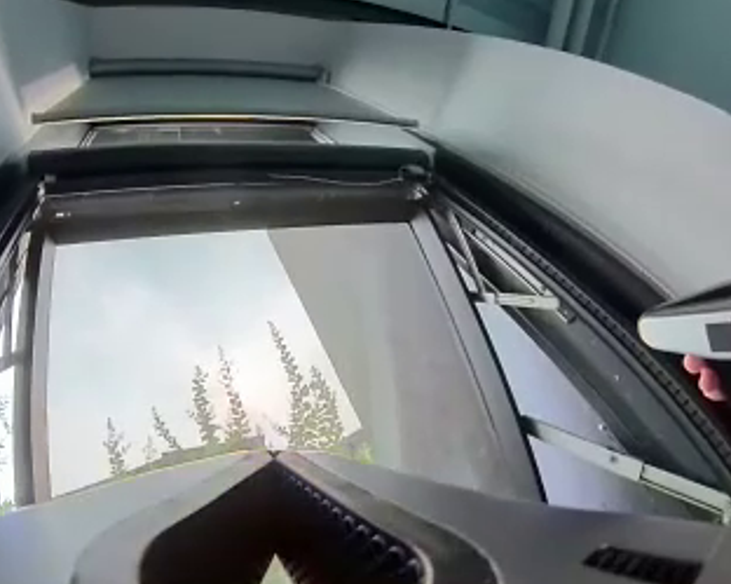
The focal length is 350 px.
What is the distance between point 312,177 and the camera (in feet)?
1.799

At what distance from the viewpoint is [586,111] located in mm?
453

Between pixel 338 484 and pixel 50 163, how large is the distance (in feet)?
1.828

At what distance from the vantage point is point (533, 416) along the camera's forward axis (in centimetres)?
54.2

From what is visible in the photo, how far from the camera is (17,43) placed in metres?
0.288

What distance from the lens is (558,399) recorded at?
516 mm

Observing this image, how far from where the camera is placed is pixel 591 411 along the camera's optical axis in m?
0.476

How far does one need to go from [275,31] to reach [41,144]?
83.4 cm

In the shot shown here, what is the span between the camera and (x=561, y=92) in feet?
1.574

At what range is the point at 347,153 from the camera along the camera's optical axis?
58.9 cm

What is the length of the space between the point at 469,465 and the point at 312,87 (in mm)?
1056

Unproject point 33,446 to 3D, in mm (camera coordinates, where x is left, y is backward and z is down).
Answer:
(358, -273, 184)

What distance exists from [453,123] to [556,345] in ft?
1.491

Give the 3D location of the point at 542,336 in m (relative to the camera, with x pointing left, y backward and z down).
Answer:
(-0.273, -0.542, 0.069)

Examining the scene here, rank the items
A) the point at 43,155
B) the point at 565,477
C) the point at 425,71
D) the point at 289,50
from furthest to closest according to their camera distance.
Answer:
the point at 289,50
the point at 425,71
the point at 565,477
the point at 43,155

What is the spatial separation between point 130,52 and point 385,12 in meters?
0.972

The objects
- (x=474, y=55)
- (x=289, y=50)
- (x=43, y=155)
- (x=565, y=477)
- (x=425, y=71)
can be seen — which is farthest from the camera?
(x=289, y=50)

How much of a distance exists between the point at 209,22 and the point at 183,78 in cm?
20.9

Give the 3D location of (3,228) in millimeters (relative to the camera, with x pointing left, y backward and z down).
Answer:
(389, -260, -67)

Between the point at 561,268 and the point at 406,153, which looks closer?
the point at 561,268

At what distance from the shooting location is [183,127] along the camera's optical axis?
0.919 meters
